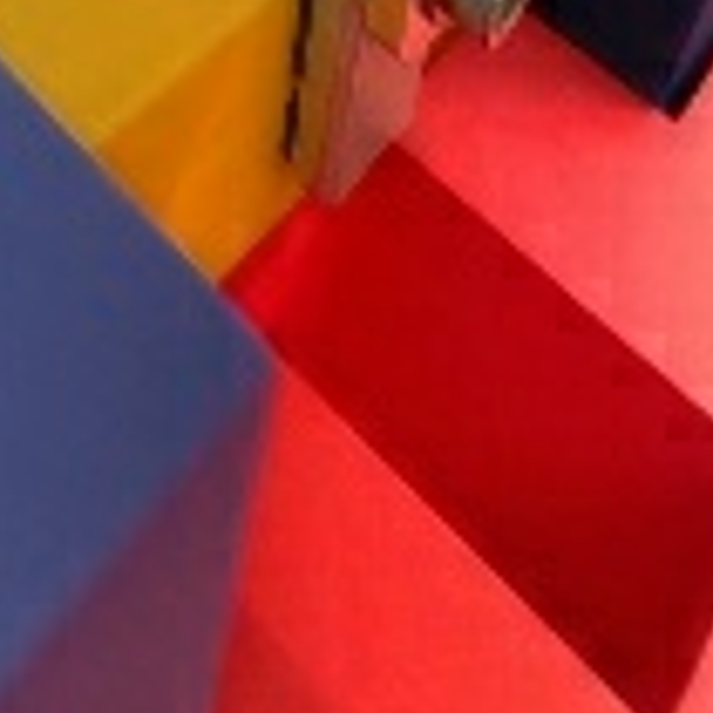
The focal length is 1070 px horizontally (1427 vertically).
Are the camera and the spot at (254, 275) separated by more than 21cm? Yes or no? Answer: No
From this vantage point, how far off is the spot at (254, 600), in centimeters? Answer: 11.9cm
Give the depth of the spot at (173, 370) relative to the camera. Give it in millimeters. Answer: 65mm
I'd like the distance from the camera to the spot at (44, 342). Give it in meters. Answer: 0.064m
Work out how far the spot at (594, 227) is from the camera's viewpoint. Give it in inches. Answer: 6.1in
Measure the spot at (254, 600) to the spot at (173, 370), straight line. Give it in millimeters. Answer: 58mm
